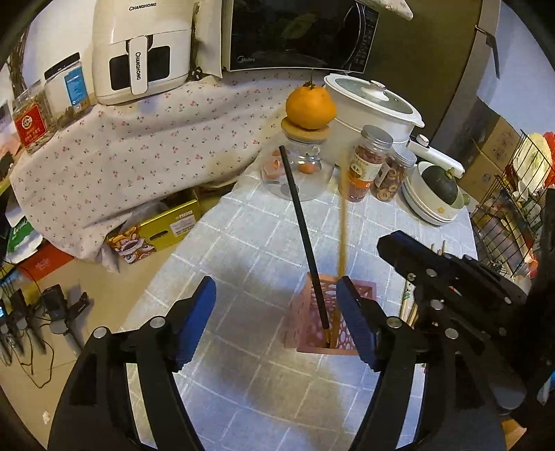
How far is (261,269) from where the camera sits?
306mm

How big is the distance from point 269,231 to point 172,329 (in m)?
0.275

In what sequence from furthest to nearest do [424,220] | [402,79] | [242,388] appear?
[402,79]
[424,220]
[242,388]

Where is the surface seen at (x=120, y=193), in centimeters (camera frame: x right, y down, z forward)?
(-37.8, -8.1, 40.8)

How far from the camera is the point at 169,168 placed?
0.461 meters

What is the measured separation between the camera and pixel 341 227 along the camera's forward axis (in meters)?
0.368

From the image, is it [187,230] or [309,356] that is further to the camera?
[187,230]

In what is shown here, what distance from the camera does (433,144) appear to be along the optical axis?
569 mm

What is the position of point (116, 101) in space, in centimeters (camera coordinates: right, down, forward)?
(-33.2, -25.9, 28.6)

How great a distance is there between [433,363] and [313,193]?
0.373 meters

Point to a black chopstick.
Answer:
(301, 226)

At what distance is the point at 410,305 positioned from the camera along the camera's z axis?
29.0 cm

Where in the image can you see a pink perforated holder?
(329, 317)

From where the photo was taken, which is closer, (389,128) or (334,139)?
(389,128)

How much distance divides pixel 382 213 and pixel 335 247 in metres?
0.149

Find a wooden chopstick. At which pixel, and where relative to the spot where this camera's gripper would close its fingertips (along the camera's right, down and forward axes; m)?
(343, 236), offset (0.114, -0.018, 0.227)

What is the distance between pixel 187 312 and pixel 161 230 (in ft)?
1.663

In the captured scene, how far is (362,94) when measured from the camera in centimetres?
34.7

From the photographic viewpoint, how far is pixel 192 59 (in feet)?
1.177

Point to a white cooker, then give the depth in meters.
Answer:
(374,111), 0.317 meters

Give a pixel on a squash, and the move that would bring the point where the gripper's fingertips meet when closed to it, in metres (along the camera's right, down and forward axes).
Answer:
(440, 183), offset (0.341, -0.127, 0.213)

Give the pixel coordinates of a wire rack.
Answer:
(513, 208)

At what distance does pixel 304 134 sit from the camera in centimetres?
31.0
